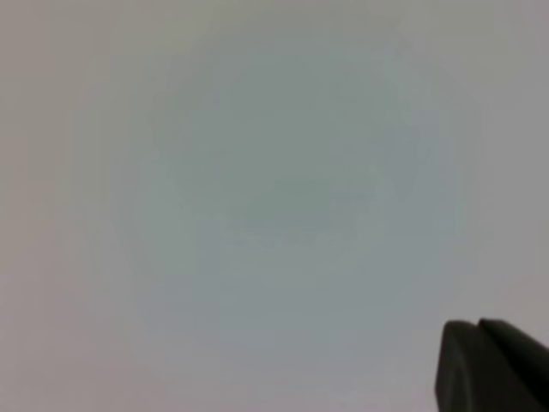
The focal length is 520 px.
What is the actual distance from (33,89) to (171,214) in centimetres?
10.6

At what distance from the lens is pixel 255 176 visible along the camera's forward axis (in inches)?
12.53

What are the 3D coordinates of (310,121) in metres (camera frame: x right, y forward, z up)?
(0.027, 0.311, 0.059)

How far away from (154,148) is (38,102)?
71 mm

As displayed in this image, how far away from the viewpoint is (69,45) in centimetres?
30.0

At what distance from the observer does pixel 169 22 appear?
0.297m

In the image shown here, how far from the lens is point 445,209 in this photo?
1.065 feet

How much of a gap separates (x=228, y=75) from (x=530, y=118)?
181 millimetres

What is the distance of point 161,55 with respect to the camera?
0.301 meters

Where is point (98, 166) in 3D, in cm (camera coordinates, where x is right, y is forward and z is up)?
(-10.1, 31.6, 3.3)

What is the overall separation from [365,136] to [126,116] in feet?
0.468

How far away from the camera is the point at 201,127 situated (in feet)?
1.021

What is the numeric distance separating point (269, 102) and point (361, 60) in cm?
5.8

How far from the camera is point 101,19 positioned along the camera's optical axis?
29.6 cm

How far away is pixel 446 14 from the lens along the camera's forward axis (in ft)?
0.975

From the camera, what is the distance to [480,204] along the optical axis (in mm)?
324

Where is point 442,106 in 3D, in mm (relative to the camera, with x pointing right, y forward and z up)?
(104, 310, 68)

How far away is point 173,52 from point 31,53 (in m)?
0.081
